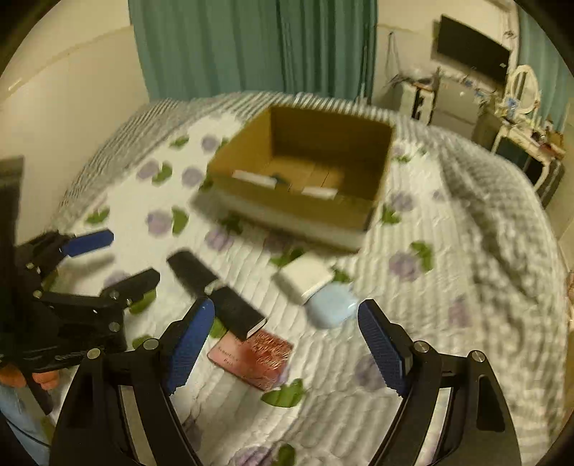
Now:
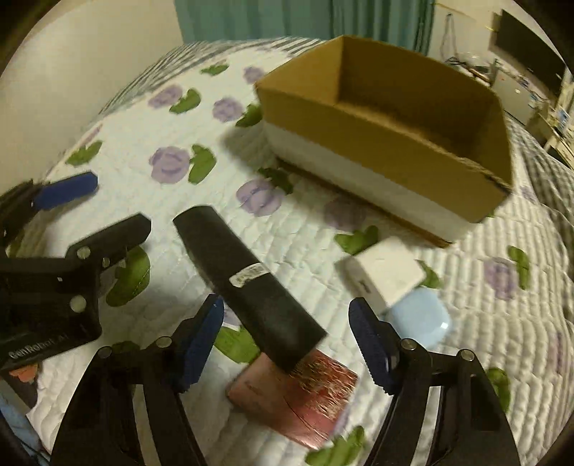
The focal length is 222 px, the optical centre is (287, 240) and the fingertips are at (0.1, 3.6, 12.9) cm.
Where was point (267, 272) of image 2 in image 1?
[227, 285]
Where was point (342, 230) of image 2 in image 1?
[275, 254]
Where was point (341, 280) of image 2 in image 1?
[276, 286]
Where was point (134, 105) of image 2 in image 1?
[126, 178]
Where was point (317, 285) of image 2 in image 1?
[260, 291]
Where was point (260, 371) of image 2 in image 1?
[228, 342]
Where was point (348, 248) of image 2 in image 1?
[279, 265]
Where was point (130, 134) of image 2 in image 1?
[128, 202]
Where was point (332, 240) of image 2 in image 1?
[268, 262]
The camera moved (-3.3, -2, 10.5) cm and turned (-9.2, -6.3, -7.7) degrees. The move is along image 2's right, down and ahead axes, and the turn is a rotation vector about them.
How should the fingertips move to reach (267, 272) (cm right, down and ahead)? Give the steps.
In image 1: (227, 285)
Lens distortion: small
With the camera's turn undone = (227, 285) rotated by (9.2, 6.3, 7.7) degrees = (250, 242)
Disparity in y = 242 − 272 = -30 px
Pixels from centre = 242 − 240 = 2 px
Depth = (focal length × move down − pixels from centre × move ahead) / disparity = (222 × (-2) − 2 × 10.5) / (-30) = (-444 − 21) / (-30) = -465 / (-30) = 15.5 cm
Right of the camera = (x − centre x) × depth / focal length = (267 − 287) × 15.5 / 222 = -1.4 cm
Down from the camera = (y − centre y) × depth / focal length = (272 − 240) × 15.5 / 222 = 2.2 cm
From the fingertips = (right, down, depth) − fingertips = (-1.4, 2.2, 15.5) − (0.1, 3.6, 12.9) = (-1.5, -1.4, 2.6) cm
Would closing now pinch that exact spot? no
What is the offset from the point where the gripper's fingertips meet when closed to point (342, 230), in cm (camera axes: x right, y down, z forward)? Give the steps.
In image 1: (275, 254)
Lens distortion: small
With the camera's turn undone = (275, 254) rotated by (9.2, 6.3, 7.7) degrees = (300, 218)
Disparity in x = 300 − 342 = -42 px
Pixels from centre = 300 − 287 = 13 px
Depth = (focal length × move right − pixels from centre × move ahead) / disparity = (222 × (-3.3) − 13 × 10.5) / (-42) = (-732.6 − 136.5) / (-42) = -869.1 / (-42) = 20.7 cm
Right of the camera ≈ 5.3 cm
Down from the camera ≈ -1.0 cm
From the fingertips = (right, down, depth) − fingertips = (5.3, -1.0, 20.7) − (0.1, 3.6, 12.9) = (5.2, -4.6, 7.8) cm
Would closing now pinch that exact spot? no
